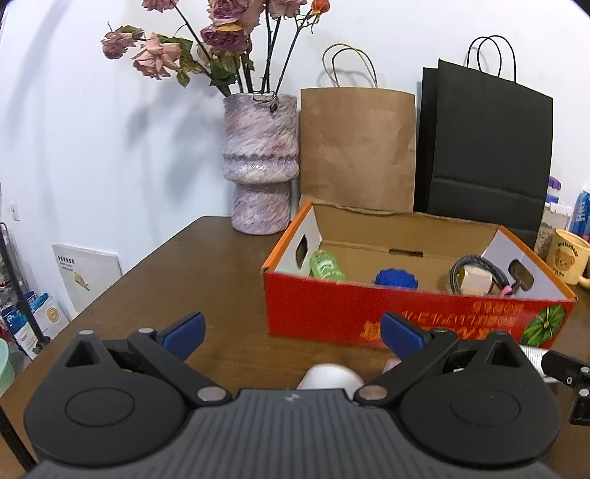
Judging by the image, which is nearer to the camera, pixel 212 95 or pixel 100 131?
pixel 212 95

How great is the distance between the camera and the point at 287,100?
39.6 cm

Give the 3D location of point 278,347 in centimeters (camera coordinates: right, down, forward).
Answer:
(-1.4, 9.3, 24.0)

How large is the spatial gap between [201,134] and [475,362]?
1.990 ft

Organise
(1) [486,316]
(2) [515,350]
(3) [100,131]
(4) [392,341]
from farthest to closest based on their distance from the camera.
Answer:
(3) [100,131]
(1) [486,316]
(4) [392,341]
(2) [515,350]

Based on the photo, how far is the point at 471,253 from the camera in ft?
1.292

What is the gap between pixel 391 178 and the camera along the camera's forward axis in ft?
1.437

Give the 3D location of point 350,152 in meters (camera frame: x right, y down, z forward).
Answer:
(0.096, -0.158, 0.442)

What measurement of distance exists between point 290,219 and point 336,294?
0.313 m

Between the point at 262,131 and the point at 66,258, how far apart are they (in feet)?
3.036

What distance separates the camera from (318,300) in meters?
0.222

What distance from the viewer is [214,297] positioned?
12.18 inches

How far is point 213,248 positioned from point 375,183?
0.290m

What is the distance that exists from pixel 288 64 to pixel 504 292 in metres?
0.526

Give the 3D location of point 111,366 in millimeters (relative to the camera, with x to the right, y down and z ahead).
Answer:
(-53, 35, 62)

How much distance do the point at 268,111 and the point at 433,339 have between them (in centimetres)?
39.4

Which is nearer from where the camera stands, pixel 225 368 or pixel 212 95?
pixel 225 368

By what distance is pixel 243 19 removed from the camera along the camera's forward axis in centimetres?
26.6

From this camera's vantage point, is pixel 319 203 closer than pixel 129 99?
Yes

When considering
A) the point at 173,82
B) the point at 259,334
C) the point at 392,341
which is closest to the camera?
the point at 392,341

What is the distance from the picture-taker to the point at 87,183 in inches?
25.27

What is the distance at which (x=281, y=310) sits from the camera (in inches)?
9.30

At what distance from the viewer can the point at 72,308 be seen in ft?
2.982
